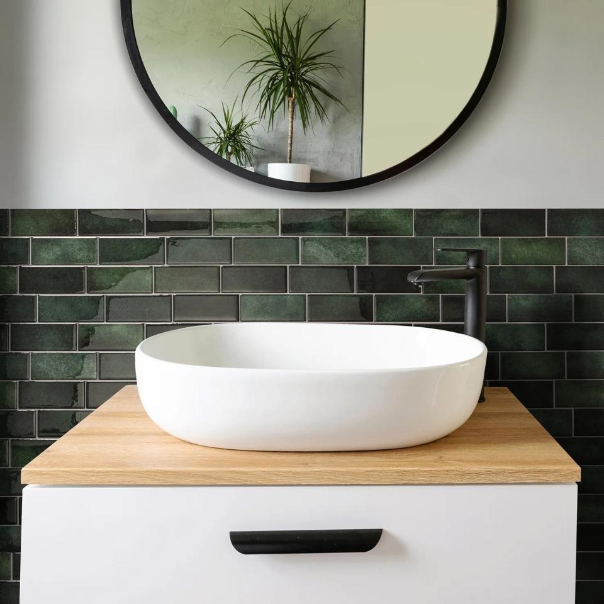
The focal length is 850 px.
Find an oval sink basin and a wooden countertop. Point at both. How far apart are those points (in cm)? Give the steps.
Oval sink basin: pixel (309, 385), depth ≈ 127.3 cm
Wooden countertop: pixel (180, 461), depth ≈ 131.2 cm
Difference across the image ≈ 23.2 cm
Depth difference = 131.2 - 127.3 = 3.9 cm
Total distance = sqrt(difference across the image^2 + depth difference^2) = sqrt(23.2^2 + 3.9^2) = 23.5 cm
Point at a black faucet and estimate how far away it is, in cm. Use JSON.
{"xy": [471, 290], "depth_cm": 164.0}
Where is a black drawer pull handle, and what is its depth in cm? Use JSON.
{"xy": [306, 541], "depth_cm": 127.9}
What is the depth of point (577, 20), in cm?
181.2
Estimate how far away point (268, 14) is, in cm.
179.4
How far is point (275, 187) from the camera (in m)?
1.81
